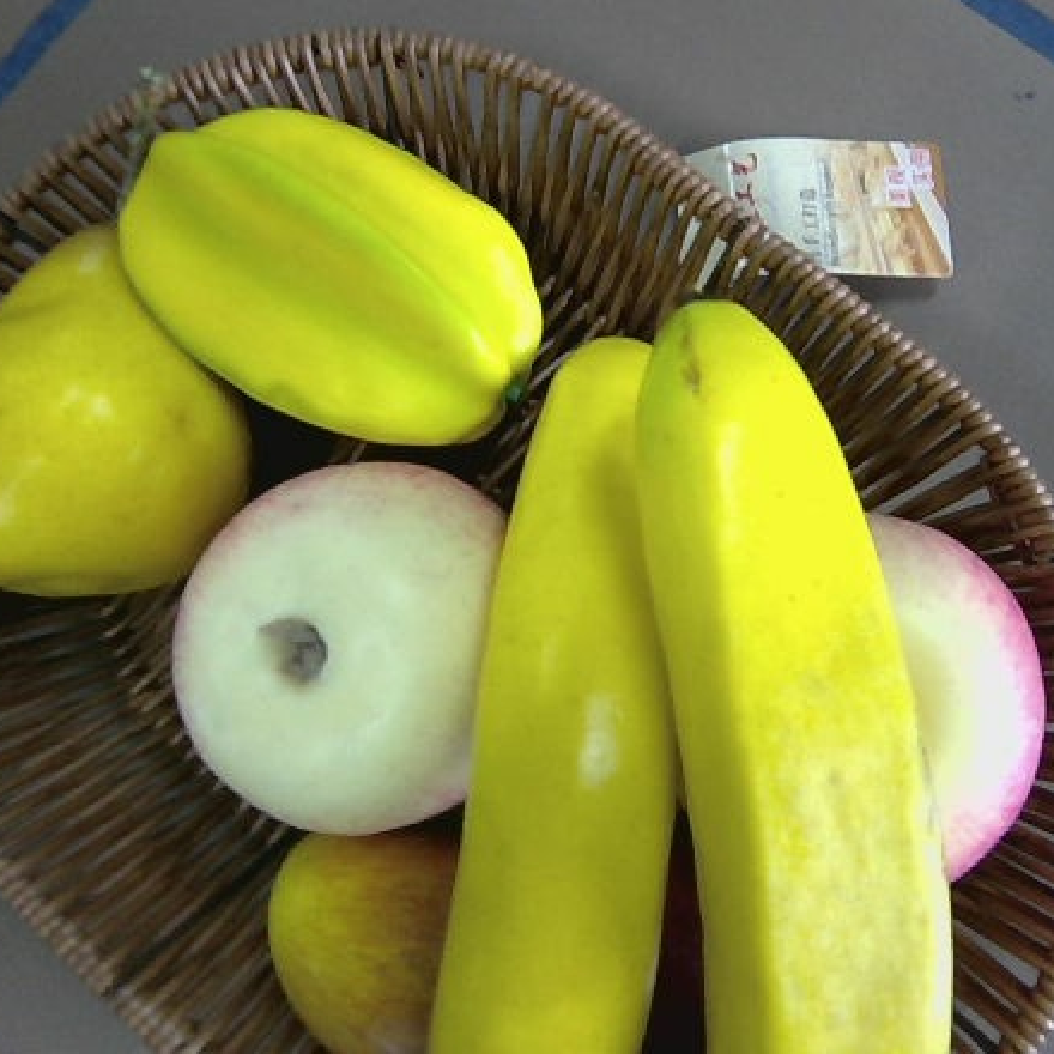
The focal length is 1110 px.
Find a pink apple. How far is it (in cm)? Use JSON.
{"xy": [971, 647], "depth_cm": 20.8}
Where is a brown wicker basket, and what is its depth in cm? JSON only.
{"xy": [27, 705], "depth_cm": 27.5}
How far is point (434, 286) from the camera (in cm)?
24.3
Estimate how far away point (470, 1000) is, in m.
0.18
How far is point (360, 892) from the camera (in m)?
0.23
